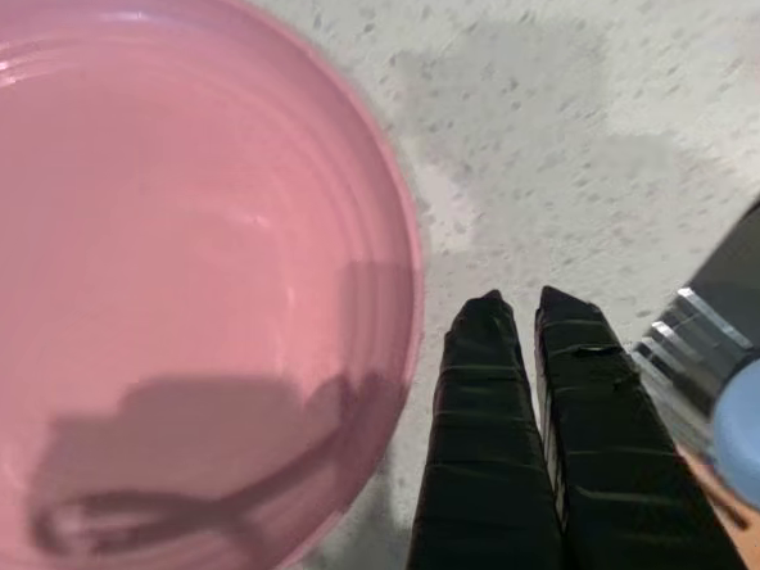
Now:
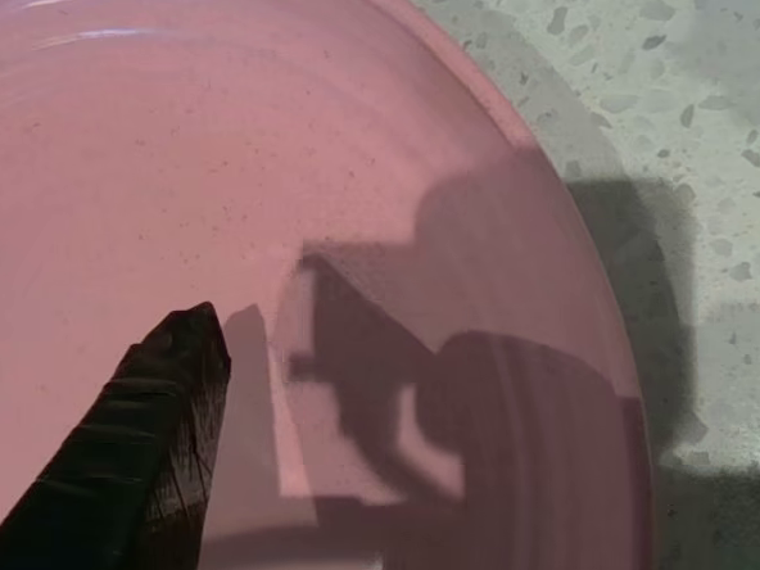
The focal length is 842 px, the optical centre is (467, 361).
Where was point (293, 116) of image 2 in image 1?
[207, 89]
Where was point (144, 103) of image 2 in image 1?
[113, 92]
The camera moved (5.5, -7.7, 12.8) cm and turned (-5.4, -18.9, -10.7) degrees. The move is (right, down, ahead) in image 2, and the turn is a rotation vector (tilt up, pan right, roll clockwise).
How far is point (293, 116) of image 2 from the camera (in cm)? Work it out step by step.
In image 1: (207, 89)
Lens distortion: small
With the camera's turn undone = (207, 89) rotated by (5.4, 18.9, 10.7) degrees = (549, -9)
Parallax in x = 549 − 293 = 256 px
Pixels from centre = 549 − 467 = 82 px
Depth = (focal length × move right − pixels from centre × move ahead) / parallax = (842 × 5.5 − 82 × 12.8) / 256 = (4631 − 1049.6) / 256 = 3581.4 / 256 = 14.0 cm
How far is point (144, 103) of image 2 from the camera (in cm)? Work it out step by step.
In image 1: (113, 92)
Lens distortion: small
With the camera's turn undone = (113, 92) rotated by (5.4, 18.9, 10.7) degrees = (461, -11)
Parallax in x = 461 − 144 = 317 px
Pixels from centre = 461 − 467 = -6 px
Depth = (focal length × move right − pixels from centre × move ahead) / parallax = (842 × 5.5 − (-6) × 12.8) / 317 = (4631 − (-76.8)) / 317 = 4707.8 / 317 = 14.9 cm
